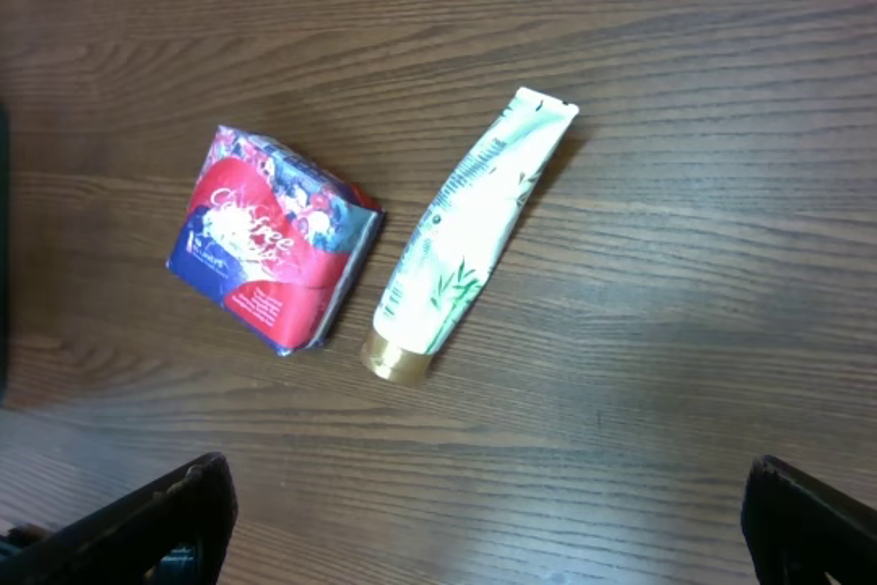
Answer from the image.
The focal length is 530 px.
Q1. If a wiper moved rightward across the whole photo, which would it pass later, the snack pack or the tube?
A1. The tube.

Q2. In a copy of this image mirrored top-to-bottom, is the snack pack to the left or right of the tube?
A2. Left.

